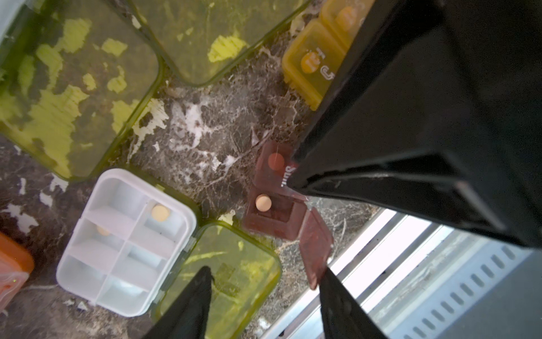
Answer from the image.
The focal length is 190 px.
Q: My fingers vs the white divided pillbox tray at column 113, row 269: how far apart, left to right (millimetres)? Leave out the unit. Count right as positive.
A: -99
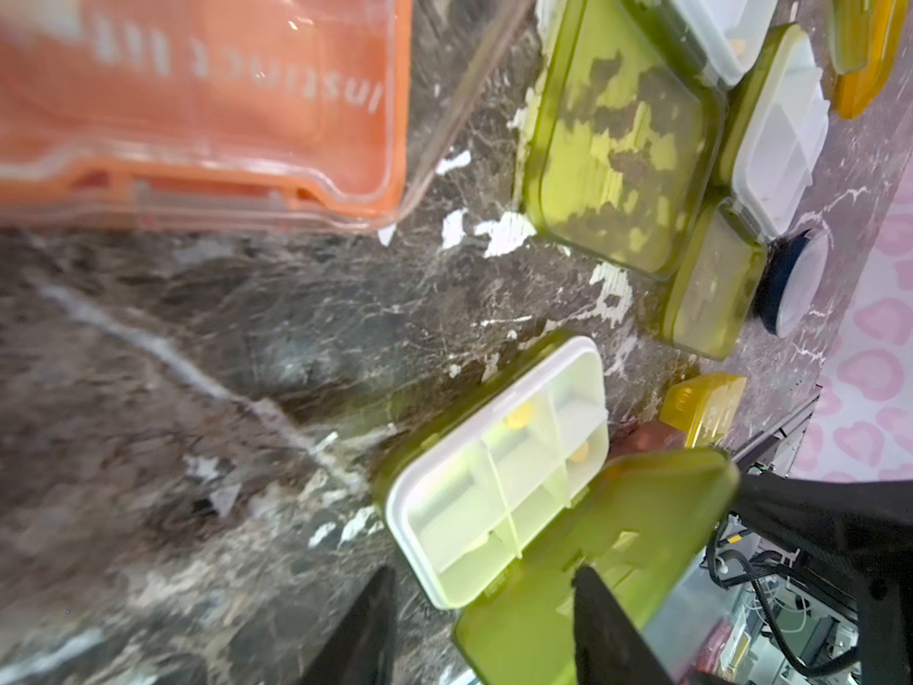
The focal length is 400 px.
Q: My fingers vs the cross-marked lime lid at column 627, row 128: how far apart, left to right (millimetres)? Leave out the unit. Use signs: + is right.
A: +51
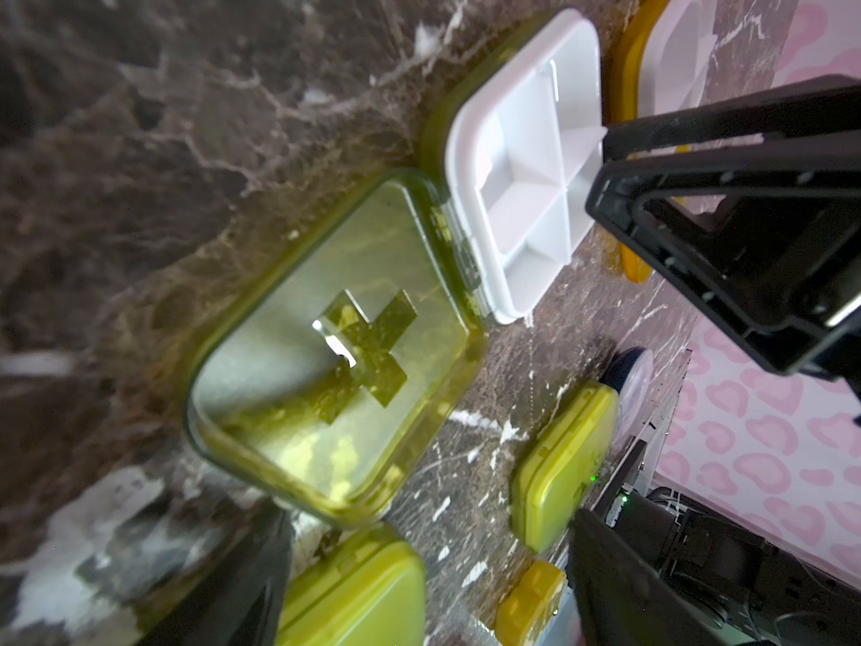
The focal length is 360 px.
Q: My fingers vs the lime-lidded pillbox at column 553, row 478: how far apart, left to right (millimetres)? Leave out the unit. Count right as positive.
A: +68
